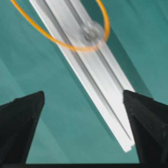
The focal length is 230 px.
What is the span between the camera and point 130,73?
36.1 cm

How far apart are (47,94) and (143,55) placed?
162 mm

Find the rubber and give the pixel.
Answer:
[55,41]

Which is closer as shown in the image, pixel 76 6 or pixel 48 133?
pixel 76 6

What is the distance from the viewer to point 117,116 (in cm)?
34.9

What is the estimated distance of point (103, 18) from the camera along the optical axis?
347mm

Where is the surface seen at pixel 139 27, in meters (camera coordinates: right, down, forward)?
(0.085, -0.086, 0.350)

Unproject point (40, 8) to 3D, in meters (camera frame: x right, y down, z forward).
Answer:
(-0.060, -0.103, 0.313)

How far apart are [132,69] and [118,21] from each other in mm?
76

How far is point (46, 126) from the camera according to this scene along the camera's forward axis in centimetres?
36.3

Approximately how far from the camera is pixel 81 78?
1.089ft

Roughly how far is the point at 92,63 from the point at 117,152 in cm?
15.9

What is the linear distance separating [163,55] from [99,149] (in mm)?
185

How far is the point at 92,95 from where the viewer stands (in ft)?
1.111

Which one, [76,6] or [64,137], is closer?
[76,6]

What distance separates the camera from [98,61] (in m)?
0.328

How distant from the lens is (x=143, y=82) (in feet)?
1.196
